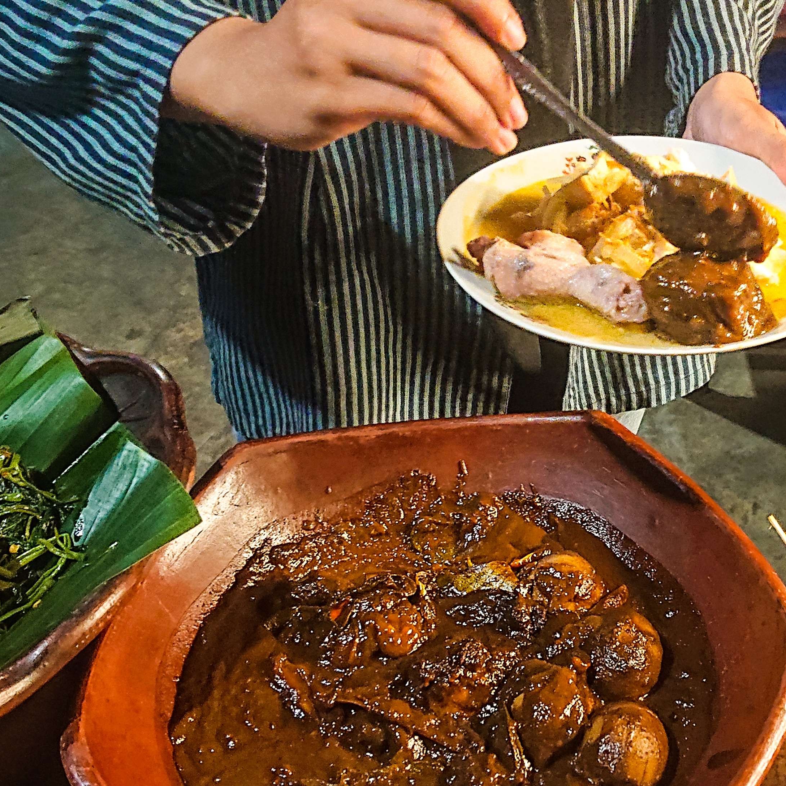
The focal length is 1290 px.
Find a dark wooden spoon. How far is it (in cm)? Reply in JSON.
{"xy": [670, 194], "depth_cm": 65.9}
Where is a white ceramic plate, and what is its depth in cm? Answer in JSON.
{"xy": [706, 159], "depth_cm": 71.6}
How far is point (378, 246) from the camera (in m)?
0.736
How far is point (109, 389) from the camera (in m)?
0.636
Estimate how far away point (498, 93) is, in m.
0.546
